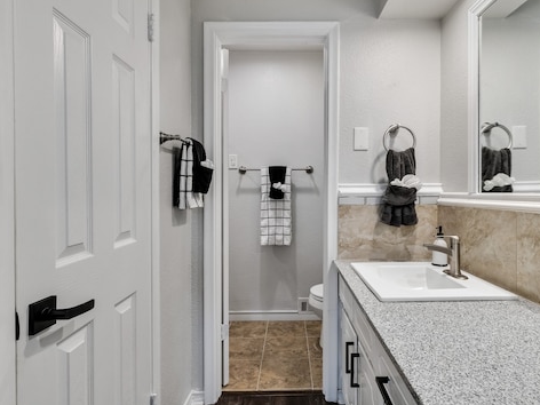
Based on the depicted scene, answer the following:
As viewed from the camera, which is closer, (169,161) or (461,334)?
(461,334)

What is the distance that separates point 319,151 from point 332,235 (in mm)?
1209

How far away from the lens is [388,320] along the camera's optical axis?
3.16ft

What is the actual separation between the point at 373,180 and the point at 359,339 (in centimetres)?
88

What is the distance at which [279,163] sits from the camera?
9.36 ft

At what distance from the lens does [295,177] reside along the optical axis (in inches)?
113

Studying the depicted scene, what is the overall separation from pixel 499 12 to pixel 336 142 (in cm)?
90

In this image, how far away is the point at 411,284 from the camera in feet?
5.23

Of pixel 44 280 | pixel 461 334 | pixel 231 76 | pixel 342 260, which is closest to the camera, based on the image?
pixel 44 280

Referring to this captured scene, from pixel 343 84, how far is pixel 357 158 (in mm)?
427

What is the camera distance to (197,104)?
1.81 m

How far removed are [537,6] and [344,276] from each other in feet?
4.15

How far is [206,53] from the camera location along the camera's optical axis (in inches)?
69.9

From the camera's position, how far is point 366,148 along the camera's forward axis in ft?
5.87

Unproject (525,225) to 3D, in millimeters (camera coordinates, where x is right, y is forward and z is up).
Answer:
(920, 1127, -83)

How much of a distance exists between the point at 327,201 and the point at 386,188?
335mm

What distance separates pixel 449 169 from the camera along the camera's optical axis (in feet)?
5.62

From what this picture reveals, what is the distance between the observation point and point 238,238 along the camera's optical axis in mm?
2925

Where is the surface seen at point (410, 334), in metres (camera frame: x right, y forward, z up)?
(0.38, 0.87, -0.35)

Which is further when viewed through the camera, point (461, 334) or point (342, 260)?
point (342, 260)

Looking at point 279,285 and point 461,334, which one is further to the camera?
point 279,285

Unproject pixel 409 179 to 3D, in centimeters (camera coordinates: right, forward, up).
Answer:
(74, 168, 13)

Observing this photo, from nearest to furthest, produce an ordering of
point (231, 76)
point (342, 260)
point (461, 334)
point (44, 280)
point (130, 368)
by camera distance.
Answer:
point (44, 280) → point (461, 334) → point (130, 368) → point (342, 260) → point (231, 76)
